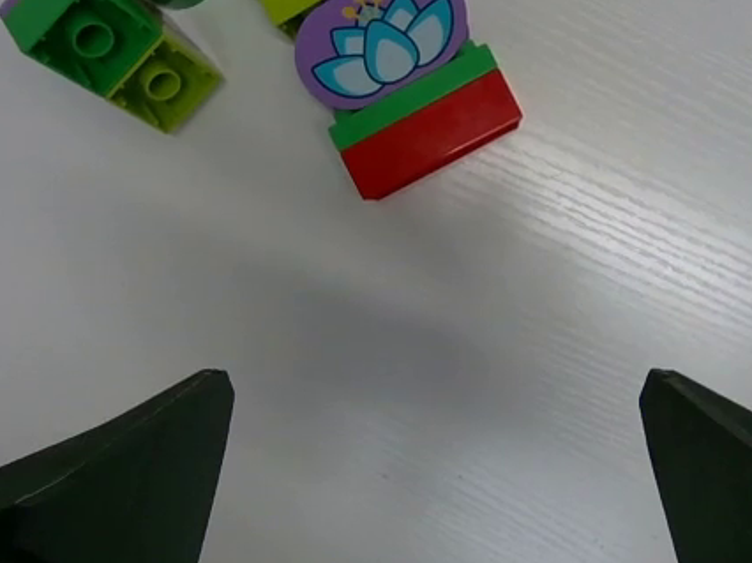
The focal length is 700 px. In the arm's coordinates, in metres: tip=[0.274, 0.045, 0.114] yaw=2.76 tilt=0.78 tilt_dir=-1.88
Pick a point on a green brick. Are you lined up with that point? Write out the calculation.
Green brick: at (353, 126)
Going straight down, the gripper lands at: (461, 313)
Offset right in the image ~ -0.037 m
Offset up in the image ~ 0.070 m
Image right, in the arm's axes = (cos(yaw), sin(yaw)) = (cos(2.76), sin(2.76)) = (-0.928, 0.372)
Image up, in the arm's axes = (-sin(yaw), cos(yaw)) = (-0.372, -0.928)
Move = offset right * image right + offset up * image up = -0.037 * (-0.928, 0.372) + 0.070 * (-0.372, -0.928) = (0.008, -0.079) m
New position = tip + move = (0.274, 0.045) + (0.008, -0.079) = (0.282, -0.034) m
Length of the move = sqrt(0.008**2 + (-0.079)**2) = 0.079 m
Lined up (within 0.02 m)? 0.079 >= 0.02, so no
